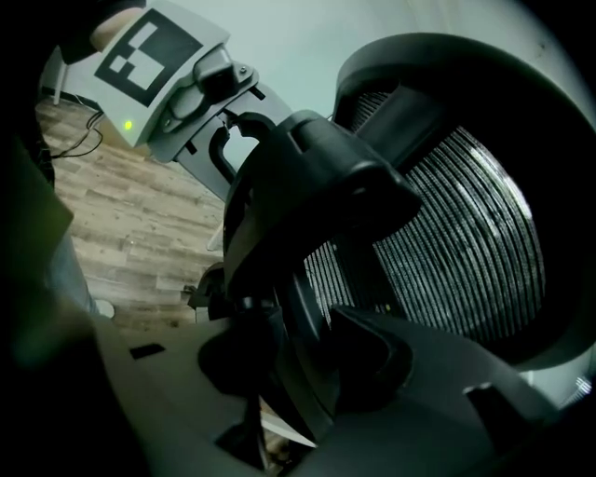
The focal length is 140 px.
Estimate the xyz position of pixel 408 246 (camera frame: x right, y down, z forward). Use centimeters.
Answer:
(63.5, 5.1, 71.0)

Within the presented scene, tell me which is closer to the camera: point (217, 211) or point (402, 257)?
point (402, 257)

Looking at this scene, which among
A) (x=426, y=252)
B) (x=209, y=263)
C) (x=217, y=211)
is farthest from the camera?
(x=217, y=211)

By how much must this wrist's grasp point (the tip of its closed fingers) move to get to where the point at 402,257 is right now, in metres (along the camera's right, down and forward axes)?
(0.611, 0.064, 0.614)

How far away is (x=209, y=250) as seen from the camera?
104.3cm

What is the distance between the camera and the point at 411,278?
2.184 feet

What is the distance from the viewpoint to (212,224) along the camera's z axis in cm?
119.2

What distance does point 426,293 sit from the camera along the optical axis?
59.0cm

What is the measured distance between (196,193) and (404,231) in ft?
5.86

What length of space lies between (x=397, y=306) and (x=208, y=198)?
180.8 cm

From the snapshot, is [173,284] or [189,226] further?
[189,226]

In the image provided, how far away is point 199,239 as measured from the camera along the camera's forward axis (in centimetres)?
102.0

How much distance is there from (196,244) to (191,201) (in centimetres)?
45.7

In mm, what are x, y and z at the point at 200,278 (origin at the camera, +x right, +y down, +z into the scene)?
(-726, 293, 879)

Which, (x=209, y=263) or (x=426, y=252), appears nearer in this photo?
(x=426, y=252)

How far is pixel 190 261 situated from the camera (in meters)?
0.88

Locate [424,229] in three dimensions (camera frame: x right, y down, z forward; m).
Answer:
(0.723, -0.048, 0.666)

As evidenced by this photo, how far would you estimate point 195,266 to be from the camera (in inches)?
34.92

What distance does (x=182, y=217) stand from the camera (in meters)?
0.98

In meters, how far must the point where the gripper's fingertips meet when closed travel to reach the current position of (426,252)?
0.89

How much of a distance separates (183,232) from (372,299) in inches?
56.07

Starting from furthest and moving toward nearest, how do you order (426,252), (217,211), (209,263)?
(217,211)
(209,263)
(426,252)

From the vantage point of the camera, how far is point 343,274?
0.88 m

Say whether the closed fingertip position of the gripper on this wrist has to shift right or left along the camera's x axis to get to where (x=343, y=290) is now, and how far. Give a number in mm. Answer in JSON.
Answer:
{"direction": "right", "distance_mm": 280}

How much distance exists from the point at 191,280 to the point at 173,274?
130mm

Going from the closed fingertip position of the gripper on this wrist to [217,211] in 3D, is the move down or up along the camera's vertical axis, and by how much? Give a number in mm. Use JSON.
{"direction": "up", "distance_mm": 328}

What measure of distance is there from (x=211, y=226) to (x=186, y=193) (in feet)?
1.42
